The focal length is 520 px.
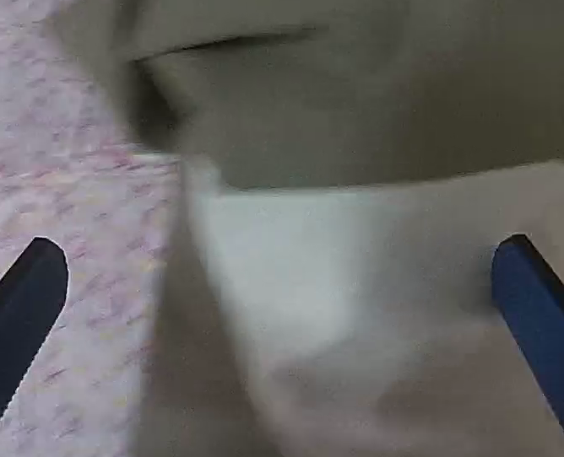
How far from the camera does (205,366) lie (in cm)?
17.1

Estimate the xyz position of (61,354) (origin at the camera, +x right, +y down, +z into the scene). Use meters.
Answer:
(-0.074, 0.047, 0.164)

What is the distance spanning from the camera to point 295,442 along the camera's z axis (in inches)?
6.33

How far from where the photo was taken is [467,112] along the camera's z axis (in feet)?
0.56

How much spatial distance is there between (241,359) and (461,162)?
0.10m

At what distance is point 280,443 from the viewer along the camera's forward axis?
0.16m

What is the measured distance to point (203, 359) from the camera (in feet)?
0.56

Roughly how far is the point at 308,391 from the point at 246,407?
2.1cm

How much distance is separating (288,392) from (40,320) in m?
0.09

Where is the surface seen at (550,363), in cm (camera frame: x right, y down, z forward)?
(4.9, 2.8, 8.7)

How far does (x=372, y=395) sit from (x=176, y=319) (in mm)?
70

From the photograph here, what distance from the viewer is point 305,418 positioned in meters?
0.16

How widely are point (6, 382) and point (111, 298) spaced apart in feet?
0.31

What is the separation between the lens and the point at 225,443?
160 mm

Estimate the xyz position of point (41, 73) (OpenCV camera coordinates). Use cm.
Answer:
(-11.1, -6.6, 21.4)

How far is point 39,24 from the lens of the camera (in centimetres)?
22.7

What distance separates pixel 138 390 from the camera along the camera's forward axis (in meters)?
0.16
